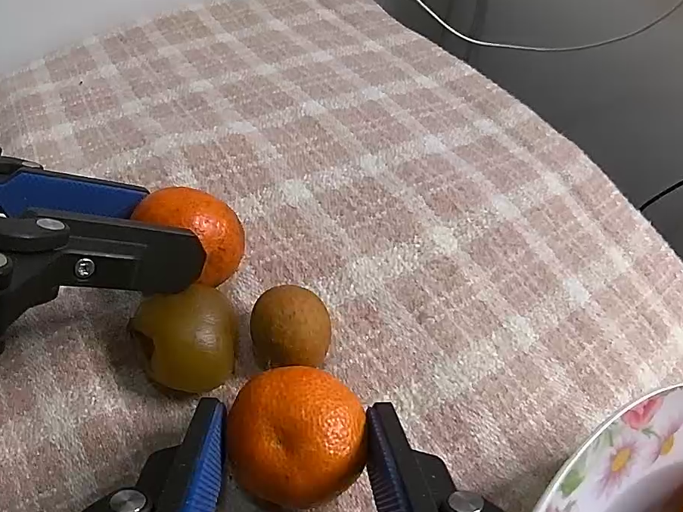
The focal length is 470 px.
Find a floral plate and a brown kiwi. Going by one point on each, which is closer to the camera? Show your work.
Floral plate: pixel (659, 424), depth ≈ 10.7 cm
Brown kiwi: pixel (292, 326), depth ≈ 13.7 cm
Compare the depths: 10.7 < 13.7
Answer: floral plate
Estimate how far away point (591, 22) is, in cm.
27.7
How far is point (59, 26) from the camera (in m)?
0.251
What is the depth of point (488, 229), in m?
0.183
